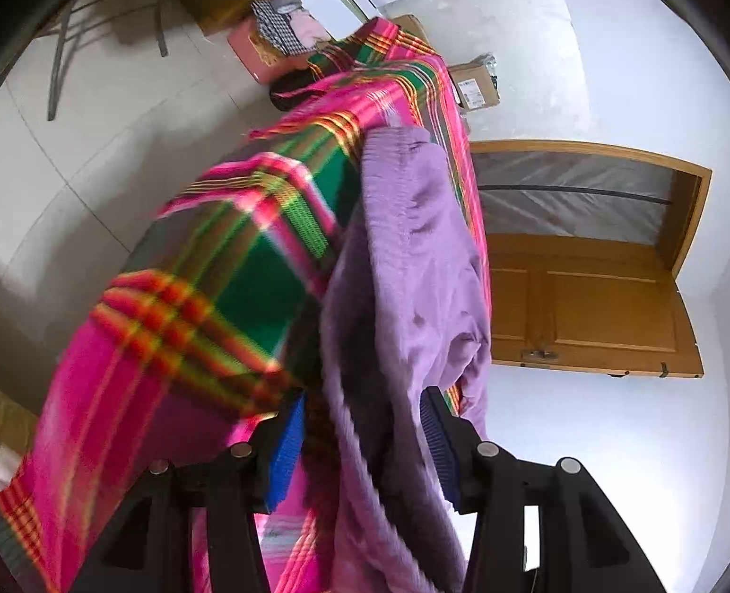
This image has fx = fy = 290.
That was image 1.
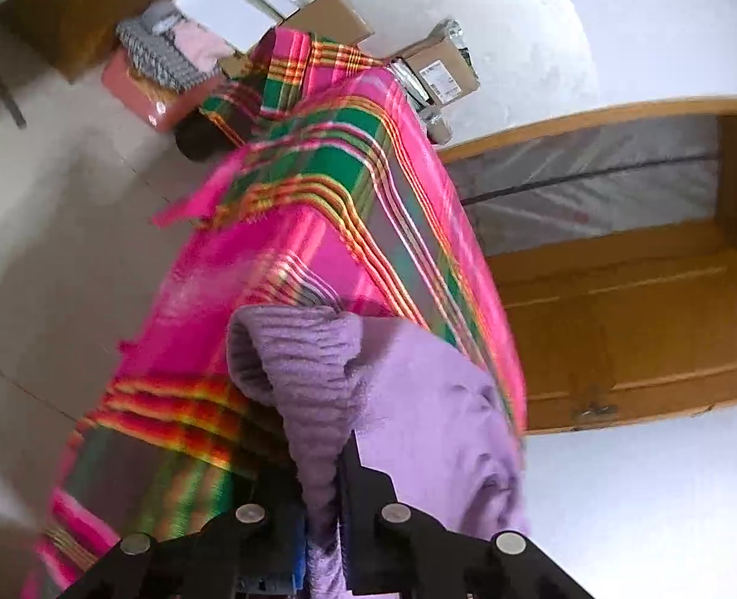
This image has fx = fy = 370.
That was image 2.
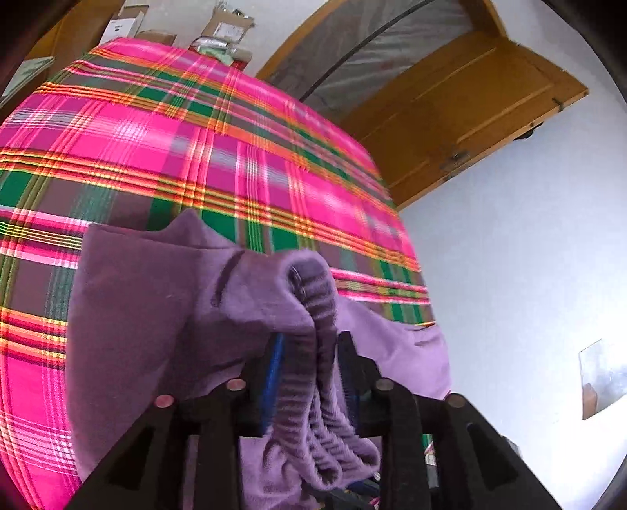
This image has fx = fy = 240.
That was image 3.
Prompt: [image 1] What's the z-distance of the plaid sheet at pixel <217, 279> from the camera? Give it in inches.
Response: 3.7

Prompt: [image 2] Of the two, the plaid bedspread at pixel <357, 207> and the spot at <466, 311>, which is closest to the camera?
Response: plaid bedspread at pixel <357, 207>

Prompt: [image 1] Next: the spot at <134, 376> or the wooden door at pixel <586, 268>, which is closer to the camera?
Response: spot at <134, 376>

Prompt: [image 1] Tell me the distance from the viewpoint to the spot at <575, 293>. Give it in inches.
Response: 52.4

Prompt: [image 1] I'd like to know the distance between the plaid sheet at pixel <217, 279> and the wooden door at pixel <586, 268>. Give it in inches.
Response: 76.8

